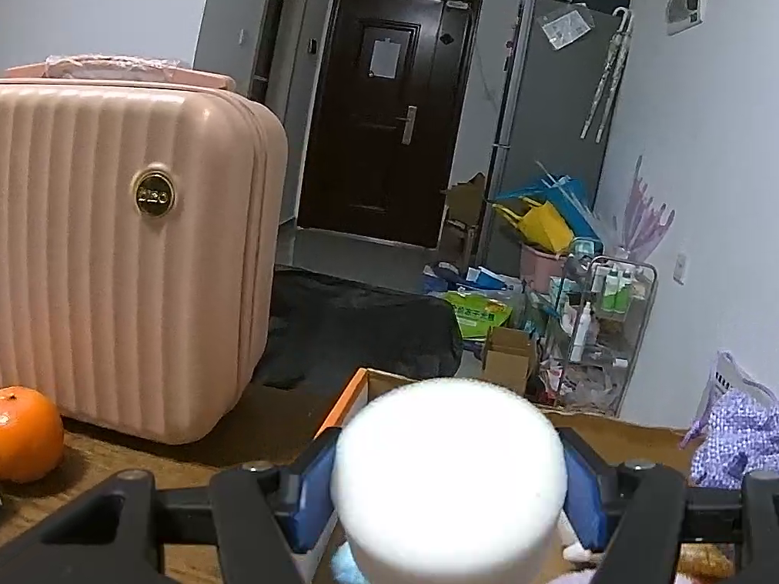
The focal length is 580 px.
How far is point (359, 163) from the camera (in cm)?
452.4
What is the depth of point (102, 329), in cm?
31.2
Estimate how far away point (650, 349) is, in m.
1.863
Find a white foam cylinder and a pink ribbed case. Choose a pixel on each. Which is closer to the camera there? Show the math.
White foam cylinder: pixel (449, 478), depth: about 11.6 cm
Pink ribbed case: pixel (85, 255), depth: about 29.8 cm
Compare the depths: 11.6 < 29.8
Closer: white foam cylinder
